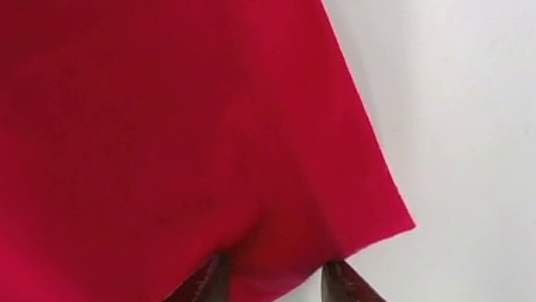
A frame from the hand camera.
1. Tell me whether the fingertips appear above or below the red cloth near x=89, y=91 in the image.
below
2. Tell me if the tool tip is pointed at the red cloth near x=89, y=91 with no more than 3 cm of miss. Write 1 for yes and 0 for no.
0
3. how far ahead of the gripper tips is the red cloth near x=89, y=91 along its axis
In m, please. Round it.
0.02 m
